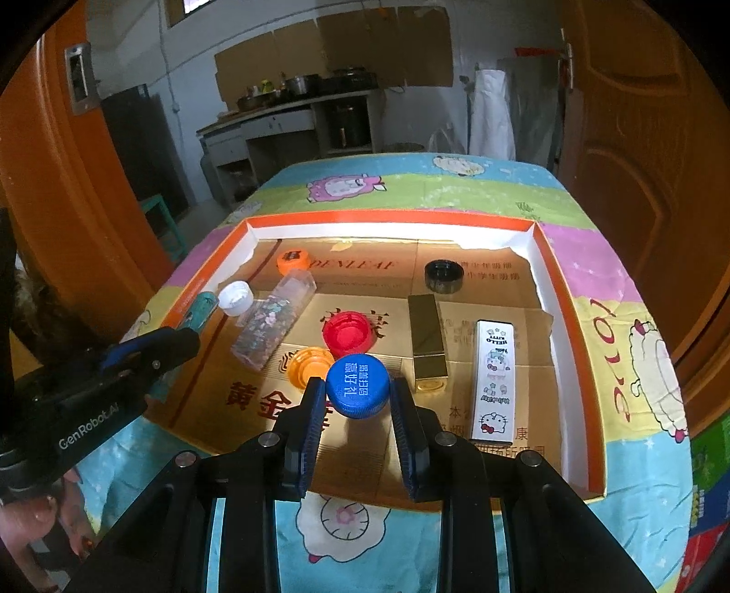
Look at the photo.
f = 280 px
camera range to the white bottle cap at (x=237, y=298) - 216 mm
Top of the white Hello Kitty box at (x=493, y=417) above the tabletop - 18 mm
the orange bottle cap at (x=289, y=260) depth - 243 mm
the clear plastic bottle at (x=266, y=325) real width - 29 mm
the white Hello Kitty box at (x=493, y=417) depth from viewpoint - 129 mm
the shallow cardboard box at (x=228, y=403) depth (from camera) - 170 mm
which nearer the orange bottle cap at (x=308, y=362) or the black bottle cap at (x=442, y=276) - The orange bottle cap
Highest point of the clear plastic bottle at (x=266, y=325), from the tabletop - 25 mm
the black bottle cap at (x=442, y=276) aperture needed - 29 mm
